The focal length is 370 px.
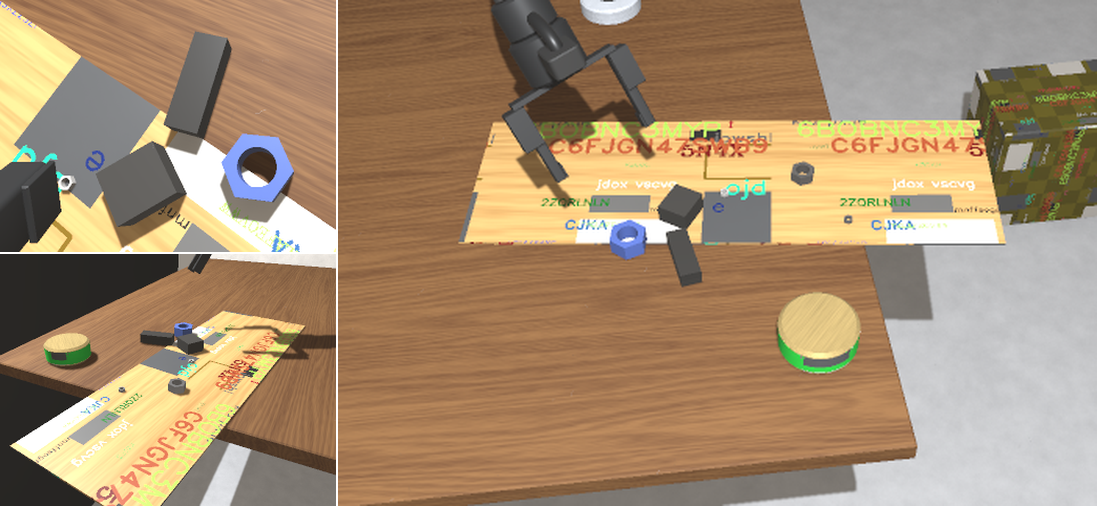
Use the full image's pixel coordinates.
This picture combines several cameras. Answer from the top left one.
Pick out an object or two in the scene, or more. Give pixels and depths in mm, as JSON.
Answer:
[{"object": "block", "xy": [140, 184], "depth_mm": 242}, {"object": "nut", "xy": [236, 165], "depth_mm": 227}]

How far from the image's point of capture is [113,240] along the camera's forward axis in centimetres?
26.5

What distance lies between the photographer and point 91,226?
0.893ft

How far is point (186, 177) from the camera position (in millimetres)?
257

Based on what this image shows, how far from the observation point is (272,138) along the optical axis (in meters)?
0.223

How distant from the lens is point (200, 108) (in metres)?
0.244

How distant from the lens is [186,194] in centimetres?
25.5
